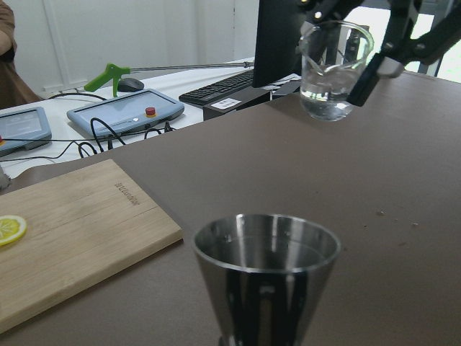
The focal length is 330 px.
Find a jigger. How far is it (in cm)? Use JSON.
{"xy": [266, 264], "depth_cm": 16.0}
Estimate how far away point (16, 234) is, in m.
0.421
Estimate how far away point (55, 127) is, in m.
0.970
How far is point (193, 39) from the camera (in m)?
2.522
